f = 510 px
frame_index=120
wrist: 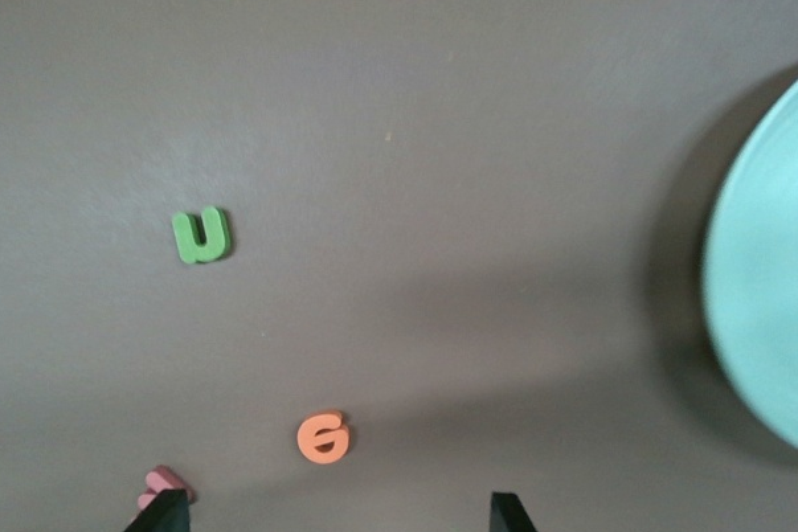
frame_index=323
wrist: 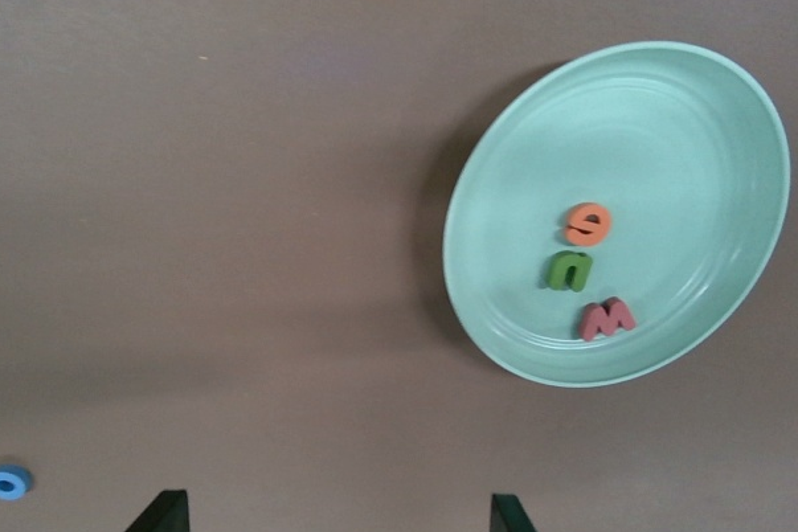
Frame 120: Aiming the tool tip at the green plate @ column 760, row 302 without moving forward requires 7.3 in right and 2.3 in up.
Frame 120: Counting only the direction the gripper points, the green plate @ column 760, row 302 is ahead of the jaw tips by 2.9 in.
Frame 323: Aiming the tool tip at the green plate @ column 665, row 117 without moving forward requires 6.7 in right and 6.1 in up.
